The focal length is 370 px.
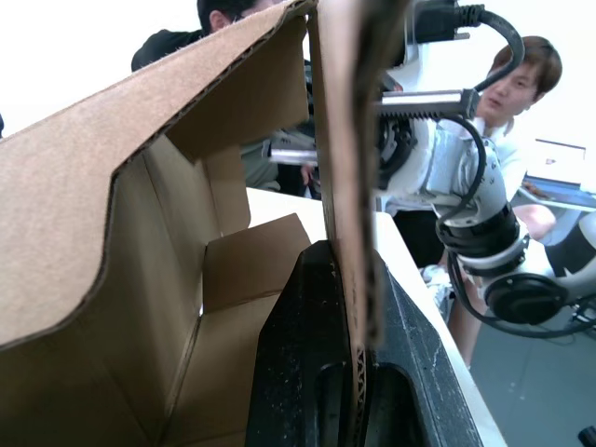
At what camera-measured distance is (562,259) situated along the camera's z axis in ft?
1.071

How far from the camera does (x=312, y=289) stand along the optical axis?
2.81 inches

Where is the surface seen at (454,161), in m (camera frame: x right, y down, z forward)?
(0.115, -0.045, 0.269)

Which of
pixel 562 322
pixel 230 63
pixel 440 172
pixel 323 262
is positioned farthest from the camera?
pixel 562 322

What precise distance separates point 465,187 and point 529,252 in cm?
10.5

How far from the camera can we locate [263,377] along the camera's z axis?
60 mm

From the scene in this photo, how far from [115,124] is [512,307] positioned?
0.362m

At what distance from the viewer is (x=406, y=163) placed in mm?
229

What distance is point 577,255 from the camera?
0.323 m

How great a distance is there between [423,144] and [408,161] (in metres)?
0.013

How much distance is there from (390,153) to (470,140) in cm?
9.4

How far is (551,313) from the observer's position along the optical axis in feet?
1.052

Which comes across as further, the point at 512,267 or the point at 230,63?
the point at 512,267

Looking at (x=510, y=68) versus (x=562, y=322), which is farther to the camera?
(x=562, y=322)

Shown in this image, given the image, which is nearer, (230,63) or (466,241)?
(230,63)

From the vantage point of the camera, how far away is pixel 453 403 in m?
0.059

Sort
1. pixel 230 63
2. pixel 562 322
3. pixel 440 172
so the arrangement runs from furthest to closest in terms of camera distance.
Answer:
pixel 562 322 → pixel 440 172 → pixel 230 63

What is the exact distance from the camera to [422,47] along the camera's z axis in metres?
0.191

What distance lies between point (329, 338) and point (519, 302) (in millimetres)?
325

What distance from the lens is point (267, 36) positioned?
0.192ft

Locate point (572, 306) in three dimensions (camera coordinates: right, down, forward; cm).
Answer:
(26.1, 8.0, 34.6)

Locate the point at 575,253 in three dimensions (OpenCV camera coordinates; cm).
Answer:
(24.6, 2.8, 32.2)
